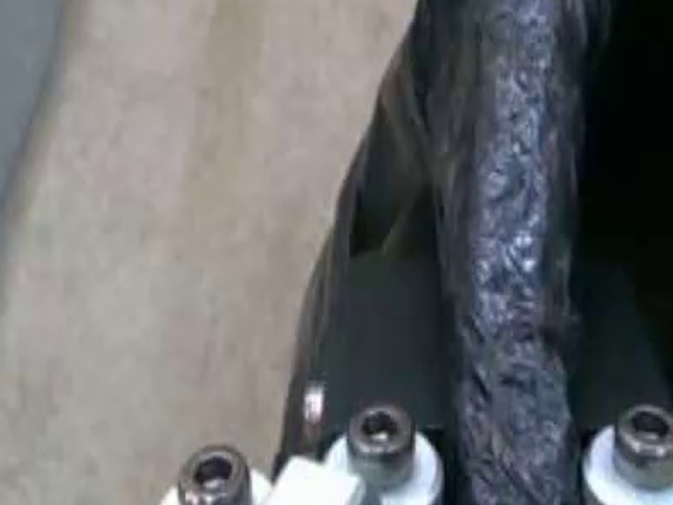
I'd like the distance from the camera to the spot at <208, 120>. In inches, please. -> 23.9 in.
I'd like the distance from the camera to the spot at <556, 336>. In inches, please. -> 3.9 in.
I'd like the distance from the camera to the spot at <140, 26>. In inches, please. -> 25.9 in.
